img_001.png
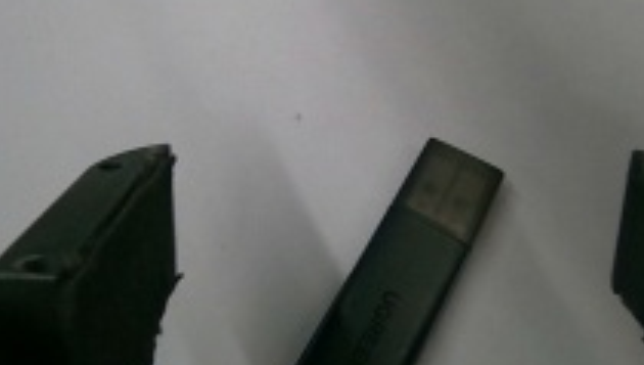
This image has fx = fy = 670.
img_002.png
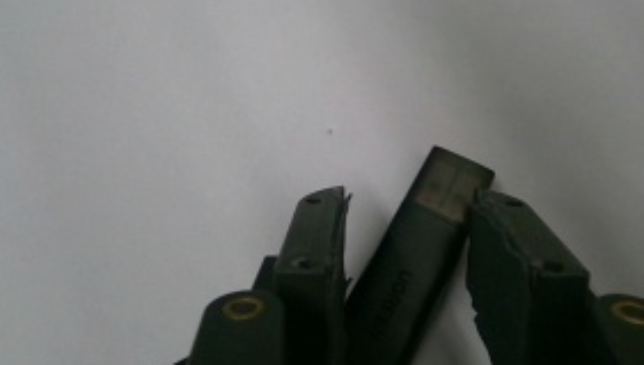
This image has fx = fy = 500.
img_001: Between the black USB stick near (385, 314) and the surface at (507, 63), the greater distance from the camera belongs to the surface at (507, 63).
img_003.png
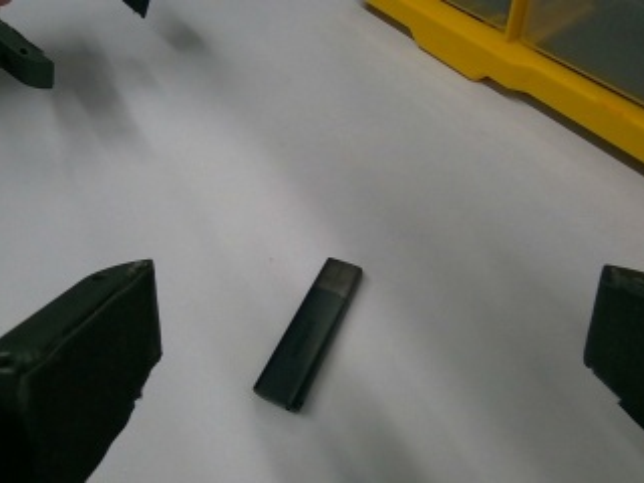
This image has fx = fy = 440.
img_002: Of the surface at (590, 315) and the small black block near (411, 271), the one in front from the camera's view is the surface at (590, 315).
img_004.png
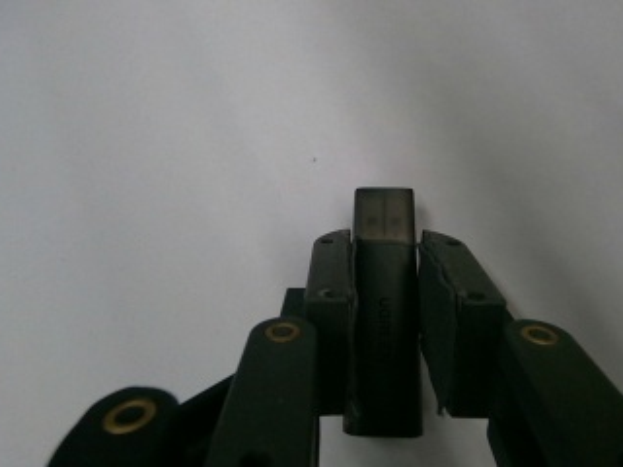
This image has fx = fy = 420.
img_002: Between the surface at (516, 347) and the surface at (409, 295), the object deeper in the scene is the surface at (409, 295).
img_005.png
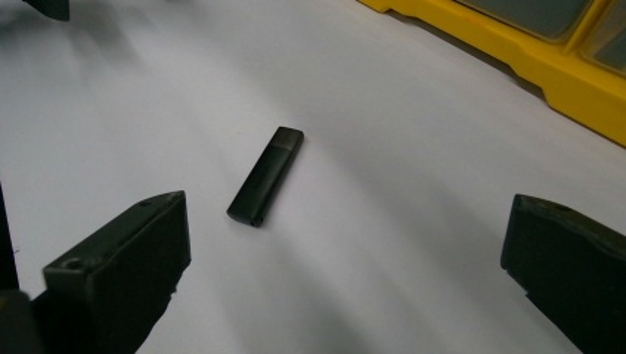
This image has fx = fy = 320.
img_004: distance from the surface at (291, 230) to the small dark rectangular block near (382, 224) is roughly 4.1 centimeters
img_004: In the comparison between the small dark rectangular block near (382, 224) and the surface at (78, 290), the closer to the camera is the small dark rectangular block near (382, 224).
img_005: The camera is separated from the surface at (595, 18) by 15.8 centimeters.
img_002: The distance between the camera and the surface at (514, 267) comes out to 6.9 centimeters.
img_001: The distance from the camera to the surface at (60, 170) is 13.9 centimeters.
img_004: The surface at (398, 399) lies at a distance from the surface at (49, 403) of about 9.8 centimeters.
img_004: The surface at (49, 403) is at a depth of 12.2 centimeters.
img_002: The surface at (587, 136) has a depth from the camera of 11.8 centimeters.
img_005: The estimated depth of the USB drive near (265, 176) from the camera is 16.8 centimeters.
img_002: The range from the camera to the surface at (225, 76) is 13.8 centimeters.
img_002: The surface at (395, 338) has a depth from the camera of 10.0 centimeters.
